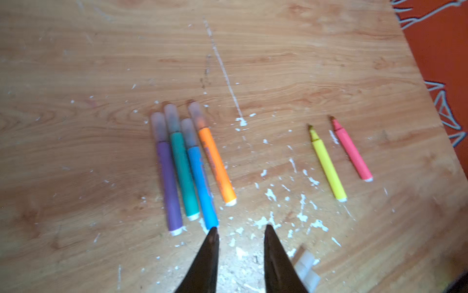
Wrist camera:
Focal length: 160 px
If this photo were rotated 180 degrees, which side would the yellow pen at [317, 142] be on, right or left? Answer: Left
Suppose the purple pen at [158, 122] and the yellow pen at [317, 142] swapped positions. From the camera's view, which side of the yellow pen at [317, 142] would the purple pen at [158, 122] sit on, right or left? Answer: Right
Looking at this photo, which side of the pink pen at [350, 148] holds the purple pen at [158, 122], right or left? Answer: Left
